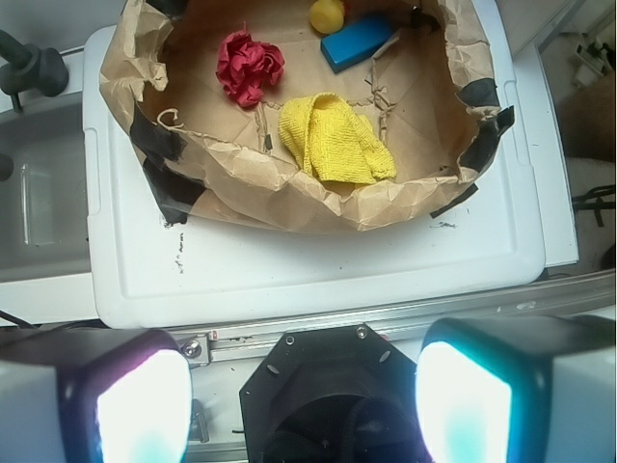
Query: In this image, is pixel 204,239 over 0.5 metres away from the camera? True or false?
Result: False.
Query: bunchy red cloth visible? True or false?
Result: True.
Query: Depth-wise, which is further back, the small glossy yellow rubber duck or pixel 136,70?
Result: The small glossy yellow rubber duck.
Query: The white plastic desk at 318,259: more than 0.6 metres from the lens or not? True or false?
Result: False.
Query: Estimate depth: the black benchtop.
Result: No black benchtop in view, so I can't say.
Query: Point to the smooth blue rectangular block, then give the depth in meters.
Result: 359,41, 0.276 metres
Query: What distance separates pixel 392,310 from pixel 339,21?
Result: 0.258 metres.
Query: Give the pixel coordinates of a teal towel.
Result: No teal towel in view, so I can't say.
